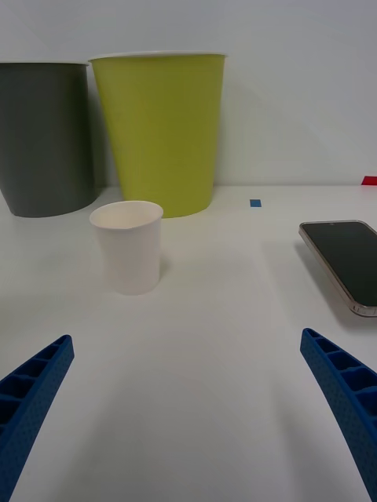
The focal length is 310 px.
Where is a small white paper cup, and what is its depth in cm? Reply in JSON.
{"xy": [129, 247], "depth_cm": 28.8}
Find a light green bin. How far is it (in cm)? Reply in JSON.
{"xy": [160, 134], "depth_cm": 43.3}
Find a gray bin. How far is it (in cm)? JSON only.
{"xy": [43, 141], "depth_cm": 46.4}
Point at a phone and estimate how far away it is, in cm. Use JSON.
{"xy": [345, 259], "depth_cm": 30.1}
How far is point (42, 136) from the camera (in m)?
0.460
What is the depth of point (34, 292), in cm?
33.5
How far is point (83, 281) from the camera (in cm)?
34.9
